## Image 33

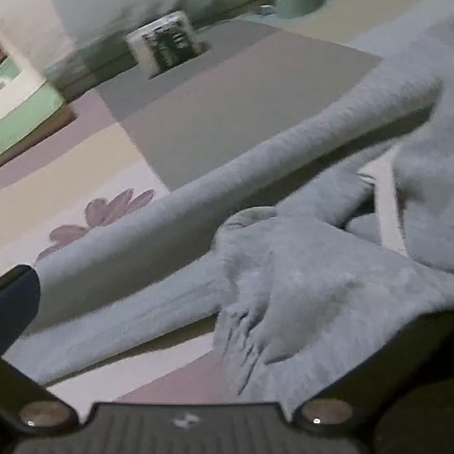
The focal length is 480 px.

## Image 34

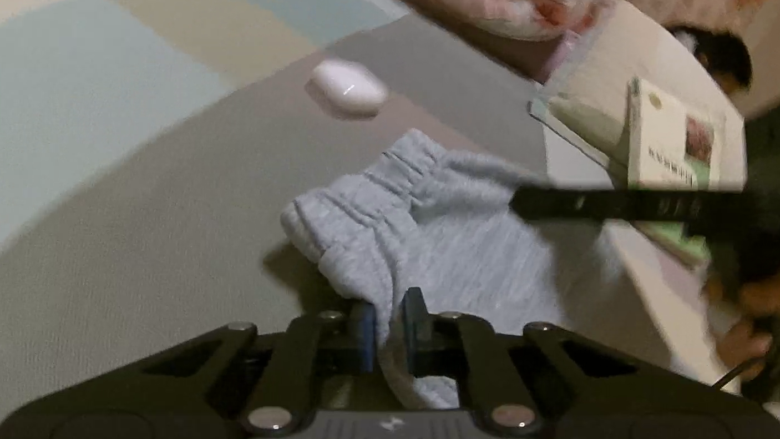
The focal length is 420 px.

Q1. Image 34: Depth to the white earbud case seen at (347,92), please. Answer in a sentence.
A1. The camera sees the white earbud case seen at (347,92) at a depth of 10.8 in.

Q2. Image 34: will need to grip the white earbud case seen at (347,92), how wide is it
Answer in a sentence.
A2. To grasp the white earbud case seen at (347,92), the gripper must open about 2.2 in.

